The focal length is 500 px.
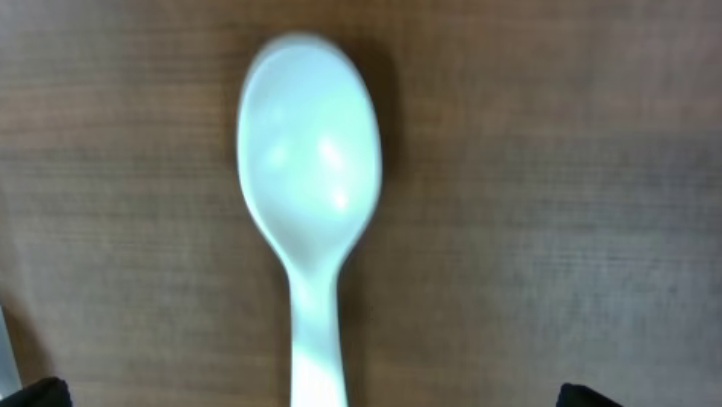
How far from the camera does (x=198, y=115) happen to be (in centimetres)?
11.7

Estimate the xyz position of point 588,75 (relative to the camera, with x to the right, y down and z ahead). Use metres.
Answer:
(0.050, -0.028, 0.114)

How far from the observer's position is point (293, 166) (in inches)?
4.39

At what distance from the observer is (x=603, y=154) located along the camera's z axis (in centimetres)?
12.2

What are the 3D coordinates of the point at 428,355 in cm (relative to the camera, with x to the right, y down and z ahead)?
(2.0, 4.6, 15.0)

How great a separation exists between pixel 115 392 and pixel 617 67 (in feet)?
0.566

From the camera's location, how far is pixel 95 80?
11.3 centimetres

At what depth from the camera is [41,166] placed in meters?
0.122

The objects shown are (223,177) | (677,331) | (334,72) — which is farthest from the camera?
(677,331)

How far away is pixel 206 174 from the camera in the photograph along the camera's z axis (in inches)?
4.86

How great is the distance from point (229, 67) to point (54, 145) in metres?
0.051

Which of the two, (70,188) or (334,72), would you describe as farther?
(70,188)

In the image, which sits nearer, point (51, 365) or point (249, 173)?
point (249, 173)

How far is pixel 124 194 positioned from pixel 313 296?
57 millimetres

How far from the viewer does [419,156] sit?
122 millimetres

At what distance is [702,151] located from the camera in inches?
4.82

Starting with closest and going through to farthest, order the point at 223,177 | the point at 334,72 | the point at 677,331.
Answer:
the point at 334,72 → the point at 223,177 → the point at 677,331

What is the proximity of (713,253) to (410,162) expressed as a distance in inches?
3.24

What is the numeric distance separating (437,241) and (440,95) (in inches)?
1.51

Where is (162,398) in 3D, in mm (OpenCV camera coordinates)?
(-67, 66, 158)

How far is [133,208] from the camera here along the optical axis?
127 mm

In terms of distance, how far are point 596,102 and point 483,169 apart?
0.028m

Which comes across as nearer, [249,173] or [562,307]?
[249,173]
